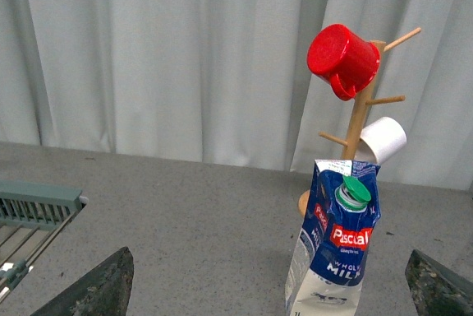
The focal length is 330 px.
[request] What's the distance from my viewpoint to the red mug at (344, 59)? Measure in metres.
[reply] 0.401 metres
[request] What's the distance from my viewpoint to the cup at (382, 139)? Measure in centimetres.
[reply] 51.5 centimetres
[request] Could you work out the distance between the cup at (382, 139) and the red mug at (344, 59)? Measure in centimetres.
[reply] 16.8 centimetres
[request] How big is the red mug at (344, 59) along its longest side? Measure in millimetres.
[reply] 91 millimetres
